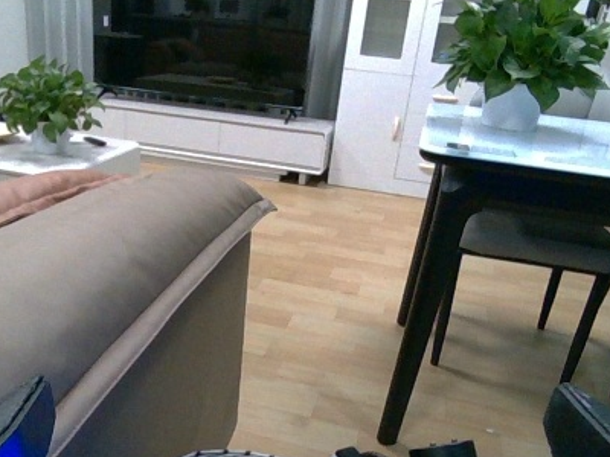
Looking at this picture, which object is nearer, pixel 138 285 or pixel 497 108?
pixel 138 285

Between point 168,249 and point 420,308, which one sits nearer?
point 168,249

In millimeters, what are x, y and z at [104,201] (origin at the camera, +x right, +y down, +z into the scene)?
(-282, -38, 838)

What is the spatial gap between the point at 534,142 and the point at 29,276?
1134 mm

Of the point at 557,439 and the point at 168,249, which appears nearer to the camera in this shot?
the point at 557,439

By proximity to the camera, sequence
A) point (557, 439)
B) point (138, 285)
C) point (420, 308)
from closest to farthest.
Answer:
1. point (557, 439)
2. point (138, 285)
3. point (420, 308)

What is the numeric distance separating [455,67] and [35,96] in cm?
159.5

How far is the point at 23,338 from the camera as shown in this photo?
511 millimetres

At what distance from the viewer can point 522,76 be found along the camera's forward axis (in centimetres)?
140.6

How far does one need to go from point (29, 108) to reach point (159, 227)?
1788 millimetres

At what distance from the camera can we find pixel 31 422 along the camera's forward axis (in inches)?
3.26

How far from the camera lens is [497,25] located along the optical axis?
144.6cm

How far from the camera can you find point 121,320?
0.646 m

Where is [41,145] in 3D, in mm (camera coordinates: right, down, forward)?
(-1047, -333, 2360)

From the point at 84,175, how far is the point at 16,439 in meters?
1.120

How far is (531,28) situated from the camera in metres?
1.416

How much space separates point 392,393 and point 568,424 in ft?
4.922

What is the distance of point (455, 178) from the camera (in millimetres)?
1236

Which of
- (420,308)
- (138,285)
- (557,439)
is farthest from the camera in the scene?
(420,308)

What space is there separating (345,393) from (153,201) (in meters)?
1.185

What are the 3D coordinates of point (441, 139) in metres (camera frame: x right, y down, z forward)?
(0.285, -0.186, 1.351)

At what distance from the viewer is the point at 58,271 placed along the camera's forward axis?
2.040 ft

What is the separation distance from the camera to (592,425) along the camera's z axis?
93 millimetres
